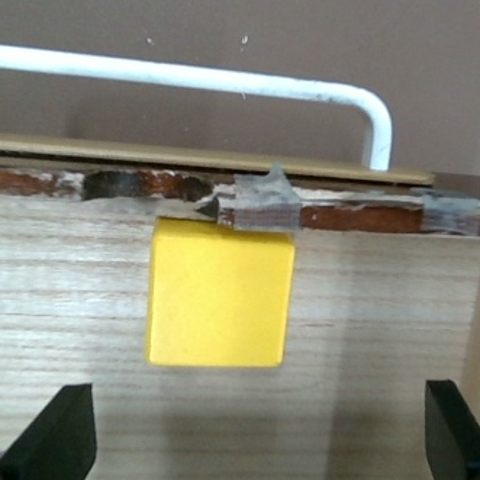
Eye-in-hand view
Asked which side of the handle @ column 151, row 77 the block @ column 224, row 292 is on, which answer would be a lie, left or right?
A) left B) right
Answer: A)
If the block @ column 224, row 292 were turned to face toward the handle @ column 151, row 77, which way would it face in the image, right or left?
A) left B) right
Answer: A)
